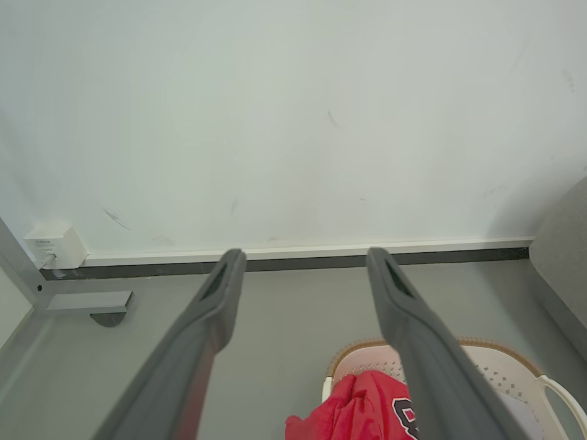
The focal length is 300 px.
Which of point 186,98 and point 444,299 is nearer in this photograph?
point 186,98

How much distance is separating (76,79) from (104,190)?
22.3 cm

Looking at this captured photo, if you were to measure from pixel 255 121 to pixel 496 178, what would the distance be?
1.739 ft

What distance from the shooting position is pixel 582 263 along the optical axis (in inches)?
19.28

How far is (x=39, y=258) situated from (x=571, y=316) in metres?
1.13

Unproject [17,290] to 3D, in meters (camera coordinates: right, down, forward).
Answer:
(-0.545, 0.138, 0.579)

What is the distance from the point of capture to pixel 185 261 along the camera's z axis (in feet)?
2.46

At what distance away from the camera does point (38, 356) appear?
0.61 m

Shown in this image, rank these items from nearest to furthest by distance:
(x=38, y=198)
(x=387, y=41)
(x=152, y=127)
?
(x=387, y=41), (x=152, y=127), (x=38, y=198)

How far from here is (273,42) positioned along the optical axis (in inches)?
19.91

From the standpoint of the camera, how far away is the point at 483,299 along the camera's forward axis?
2.228ft

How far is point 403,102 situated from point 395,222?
0.28 metres

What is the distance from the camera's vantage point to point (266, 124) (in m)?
0.58

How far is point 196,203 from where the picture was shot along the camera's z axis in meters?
0.68

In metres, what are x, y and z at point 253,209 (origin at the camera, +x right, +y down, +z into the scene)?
(-0.090, -0.023, 0.687)

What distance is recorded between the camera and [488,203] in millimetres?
685

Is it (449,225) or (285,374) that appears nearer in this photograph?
(285,374)

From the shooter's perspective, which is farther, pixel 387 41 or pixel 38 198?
pixel 38 198

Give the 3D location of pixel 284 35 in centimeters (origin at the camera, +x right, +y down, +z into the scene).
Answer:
(-1.4, -30.1, 50.1)

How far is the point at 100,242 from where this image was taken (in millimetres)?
737

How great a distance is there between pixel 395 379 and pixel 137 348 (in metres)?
0.51

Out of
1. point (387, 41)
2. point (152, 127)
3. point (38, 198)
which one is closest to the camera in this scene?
point (387, 41)

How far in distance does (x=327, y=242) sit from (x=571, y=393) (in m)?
0.55
